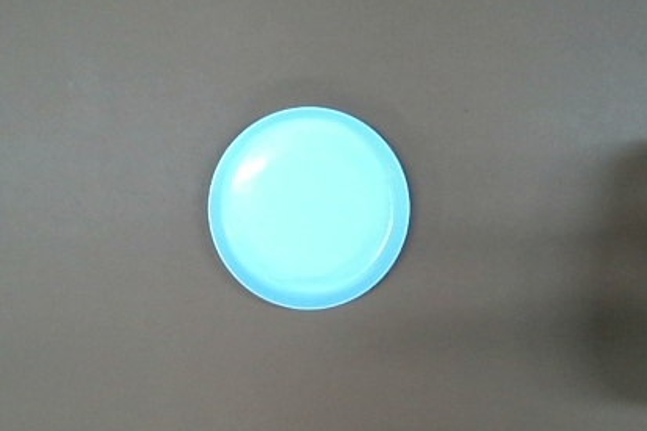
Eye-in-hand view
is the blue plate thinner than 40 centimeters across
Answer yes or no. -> Yes
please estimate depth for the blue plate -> Roughly 57.2 centimeters
